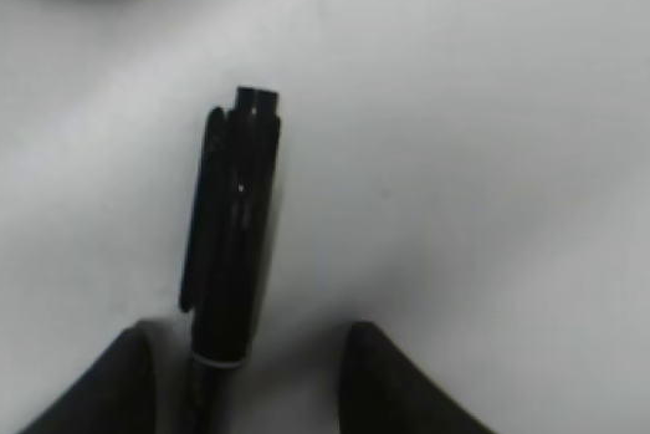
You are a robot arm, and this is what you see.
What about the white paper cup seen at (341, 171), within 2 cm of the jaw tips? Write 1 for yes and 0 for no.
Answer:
Not visible.
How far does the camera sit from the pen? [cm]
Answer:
9.9
